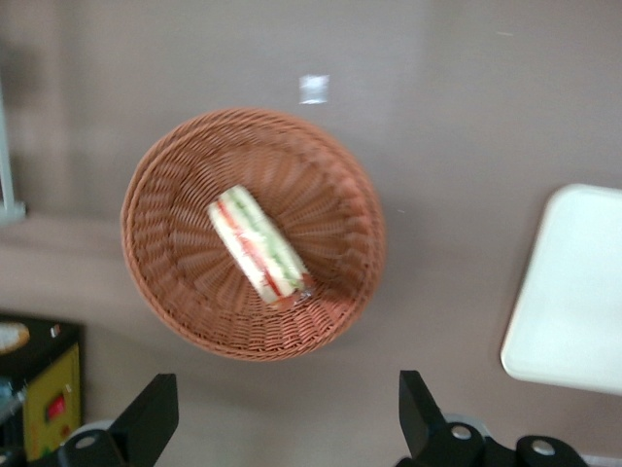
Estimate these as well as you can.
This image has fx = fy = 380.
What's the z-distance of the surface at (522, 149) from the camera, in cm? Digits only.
44.2
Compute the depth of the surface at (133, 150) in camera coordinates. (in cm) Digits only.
45.3
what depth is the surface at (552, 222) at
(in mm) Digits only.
461
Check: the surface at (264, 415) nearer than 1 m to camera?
yes
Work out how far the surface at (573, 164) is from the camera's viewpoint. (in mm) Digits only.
445
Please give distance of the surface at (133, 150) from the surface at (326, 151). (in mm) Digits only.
239
